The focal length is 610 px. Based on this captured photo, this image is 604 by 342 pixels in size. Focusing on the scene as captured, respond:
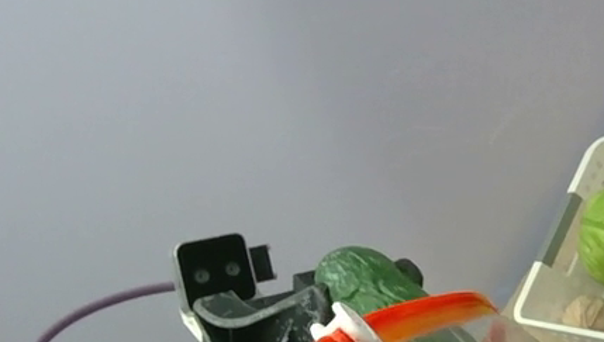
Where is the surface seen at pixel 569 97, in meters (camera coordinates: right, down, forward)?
(0.329, -0.091, 0.725)

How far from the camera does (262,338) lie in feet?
0.890

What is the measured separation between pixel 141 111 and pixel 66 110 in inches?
2.70

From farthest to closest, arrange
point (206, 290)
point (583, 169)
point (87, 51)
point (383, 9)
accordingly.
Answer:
1. point (383, 9)
2. point (87, 51)
3. point (583, 169)
4. point (206, 290)

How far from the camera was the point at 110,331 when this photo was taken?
0.660m

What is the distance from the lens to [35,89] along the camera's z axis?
2.087 feet

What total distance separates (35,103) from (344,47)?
313 millimetres

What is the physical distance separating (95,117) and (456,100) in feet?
1.274

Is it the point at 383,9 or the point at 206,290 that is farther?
the point at 383,9

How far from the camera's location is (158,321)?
66.8 centimetres

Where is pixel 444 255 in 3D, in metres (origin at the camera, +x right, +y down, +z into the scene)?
(0.172, 0.102, 0.717)

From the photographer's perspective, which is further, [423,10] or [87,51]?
[423,10]

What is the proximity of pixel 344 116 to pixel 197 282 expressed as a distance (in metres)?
0.372

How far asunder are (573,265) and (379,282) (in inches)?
16.33

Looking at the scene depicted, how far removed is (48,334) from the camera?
0.647 m

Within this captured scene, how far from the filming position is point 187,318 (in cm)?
35.2

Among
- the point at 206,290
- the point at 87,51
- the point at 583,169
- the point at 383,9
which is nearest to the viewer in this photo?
the point at 206,290

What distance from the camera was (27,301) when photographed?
0.650 meters

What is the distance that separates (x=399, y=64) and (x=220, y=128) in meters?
0.209

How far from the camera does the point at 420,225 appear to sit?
0.709 metres

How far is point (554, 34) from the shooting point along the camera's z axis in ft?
2.345

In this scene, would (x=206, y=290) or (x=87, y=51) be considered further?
(x=87, y=51)

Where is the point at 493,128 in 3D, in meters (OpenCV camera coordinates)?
(0.229, -0.051, 0.714)
